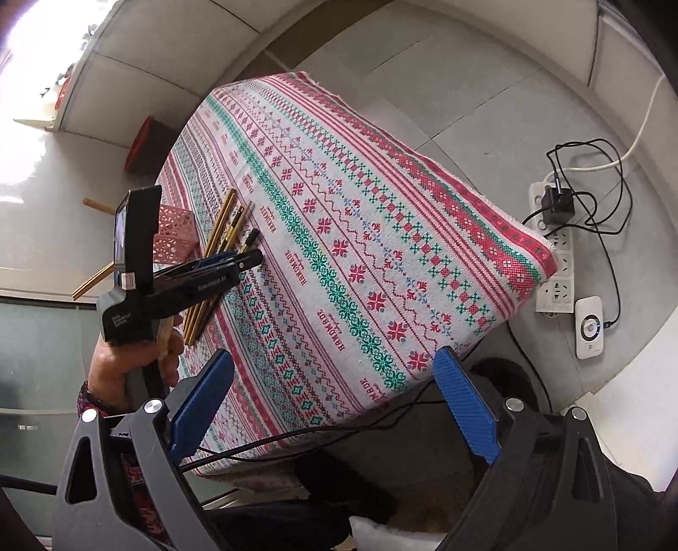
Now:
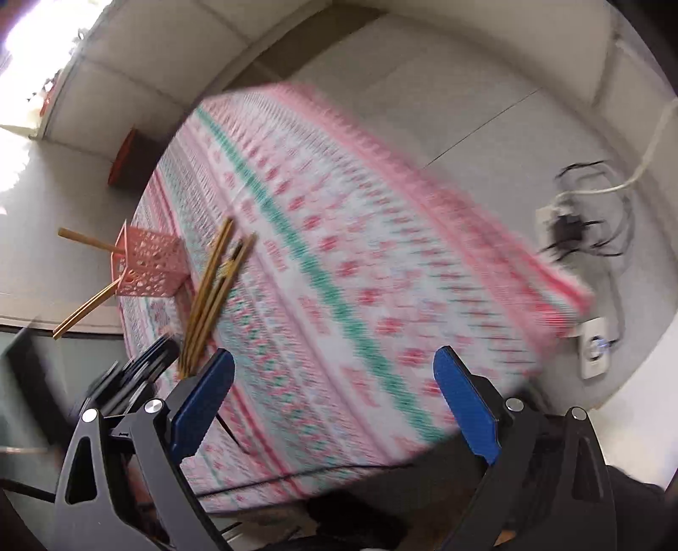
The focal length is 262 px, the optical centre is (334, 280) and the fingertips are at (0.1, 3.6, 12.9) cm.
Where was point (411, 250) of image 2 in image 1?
[387, 214]
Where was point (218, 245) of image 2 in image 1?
[222, 213]
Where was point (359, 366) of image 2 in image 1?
[340, 321]
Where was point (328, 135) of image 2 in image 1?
[317, 116]
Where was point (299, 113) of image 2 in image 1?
[294, 97]
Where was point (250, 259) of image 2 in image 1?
[249, 223]
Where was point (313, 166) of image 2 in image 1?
[303, 142]
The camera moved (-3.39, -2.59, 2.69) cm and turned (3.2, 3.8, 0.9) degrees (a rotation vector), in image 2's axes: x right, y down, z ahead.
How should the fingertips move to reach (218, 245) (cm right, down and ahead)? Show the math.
In image 1: (222, 213)
Lens distortion: too large to triangulate
Depth: about 28.6 cm
Right of the camera: about -13.8 cm
Down from the camera: about -4.2 cm
From the fingertips = (right, down, depth) - fingertips = (-13.8, -4.2, 28.6) - (0.1, 3.6, 12.9) = (-13.9, -7.8, 15.7) cm
Between the fingers? no
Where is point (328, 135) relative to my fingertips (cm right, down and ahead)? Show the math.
In image 1: (317, 116)
Lens distortion: too large to triangulate
Depth: about 23.5 cm
Right of the camera: about -0.7 cm
Down from the camera: about -14.6 cm
From the fingertips = (right, down, depth) - fingertips = (-0.7, -14.6, 23.5) - (0.1, 3.6, 12.9) = (-0.8, -18.2, 10.6) cm
Between the fingers? no
